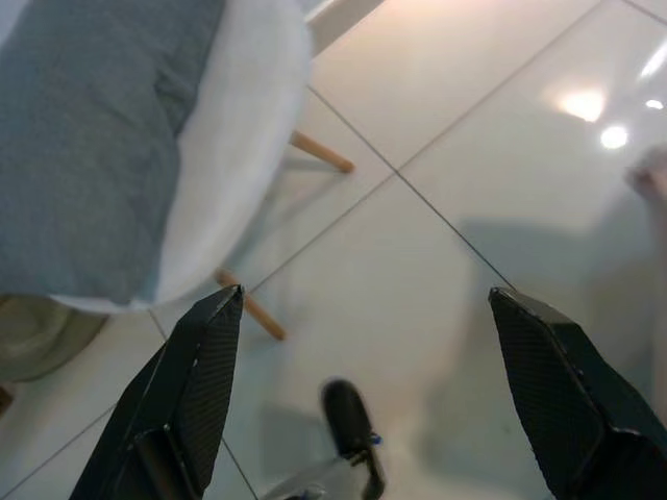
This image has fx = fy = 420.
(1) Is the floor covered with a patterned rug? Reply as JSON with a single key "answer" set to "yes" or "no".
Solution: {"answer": "no"}
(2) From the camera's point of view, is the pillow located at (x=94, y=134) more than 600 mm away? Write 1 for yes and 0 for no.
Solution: 0
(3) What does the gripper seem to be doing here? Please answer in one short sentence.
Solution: It seems to be reaching down toward an object with a black, handle-like part near the floor.
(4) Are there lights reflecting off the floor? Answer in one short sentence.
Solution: Yes, bright light reflections show on the shiny floor tiles.
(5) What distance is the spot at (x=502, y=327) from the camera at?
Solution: 108 mm
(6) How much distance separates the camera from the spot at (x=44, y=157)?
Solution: 404 mm
